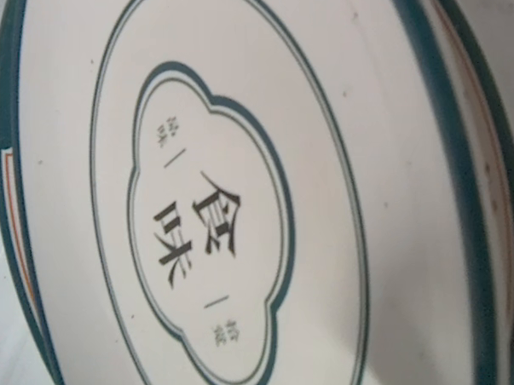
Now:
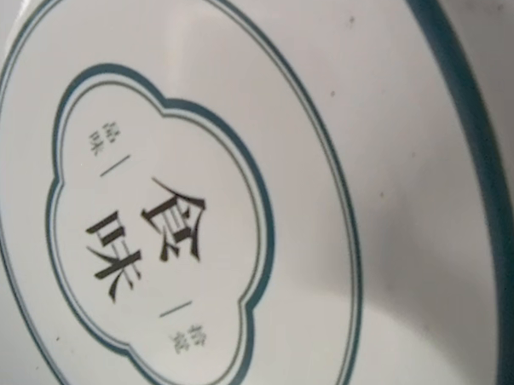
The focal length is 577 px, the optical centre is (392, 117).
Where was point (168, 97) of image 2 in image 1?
[215, 95]
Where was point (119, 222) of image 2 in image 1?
[177, 212]
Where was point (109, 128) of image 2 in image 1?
[171, 122]
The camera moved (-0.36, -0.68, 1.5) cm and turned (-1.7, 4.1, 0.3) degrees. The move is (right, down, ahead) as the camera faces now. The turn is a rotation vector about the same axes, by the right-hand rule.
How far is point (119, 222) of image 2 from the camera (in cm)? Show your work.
Match in image 1: (177, 212)
Lens distortion: small, but non-square pixels can throw off triangulation
Depth ≈ 14.2 cm
